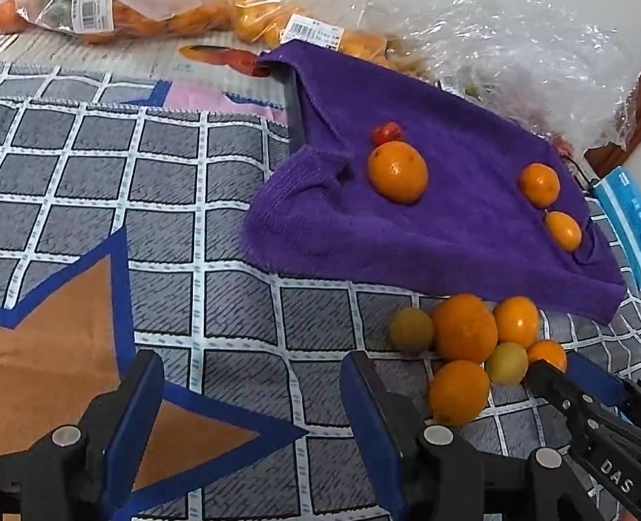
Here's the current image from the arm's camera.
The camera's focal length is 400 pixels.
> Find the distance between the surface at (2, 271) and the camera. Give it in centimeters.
Close to 13.6 cm.
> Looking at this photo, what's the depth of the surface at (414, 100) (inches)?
I'd estimate 13.5 in.
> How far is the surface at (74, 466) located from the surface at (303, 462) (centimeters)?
Around 10.2 cm.
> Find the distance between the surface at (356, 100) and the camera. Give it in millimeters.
Close to 320 mm.
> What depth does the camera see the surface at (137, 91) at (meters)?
I'd estimate 0.239 m.
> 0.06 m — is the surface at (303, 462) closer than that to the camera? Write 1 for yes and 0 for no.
0
